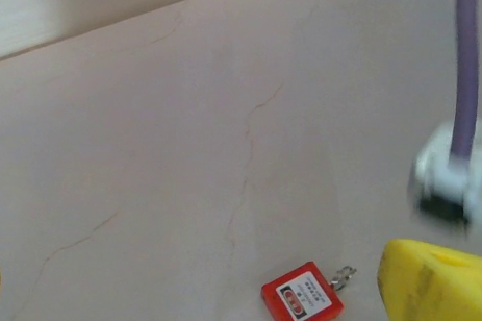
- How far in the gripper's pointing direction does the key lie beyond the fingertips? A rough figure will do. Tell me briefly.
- 5 inches from the fingertips.
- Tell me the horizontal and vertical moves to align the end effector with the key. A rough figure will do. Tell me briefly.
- You'd go 3 inches to the right and 7 inches down.
